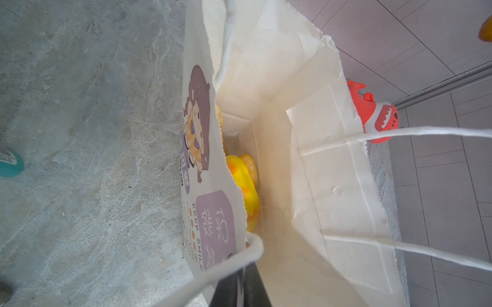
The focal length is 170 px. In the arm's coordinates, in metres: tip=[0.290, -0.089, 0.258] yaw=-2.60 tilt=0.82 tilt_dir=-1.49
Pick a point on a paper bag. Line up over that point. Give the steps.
Paper bag: at (282, 98)
Spot straight below the gripper: (217, 246)
Error right in the picture: about 0.096 m
Error up in the picture: about 0.155 m
Picture right, in the arm's axes = (cos(yaw), sin(yaw)) = (cos(-2.60), sin(-2.60)) = (-0.857, -0.516)
Picture up, in the arm's axes = (-sin(yaw), cos(yaw)) = (0.516, -0.857)
Move = error right * picture right + error up * picture up = 0.096 * (-0.857, -0.516) + 0.155 * (0.516, -0.857) = (-0.002, -0.182) m
Goal = tip + move = (0.290, -0.089) + (-0.002, -0.182) = (0.288, -0.271) m
Distance to move = sqrt((-0.002)^2 + (-0.182)^2) = 0.182 m
Already lined up (within 0.02 m)? 0.182 >= 0.02, so no
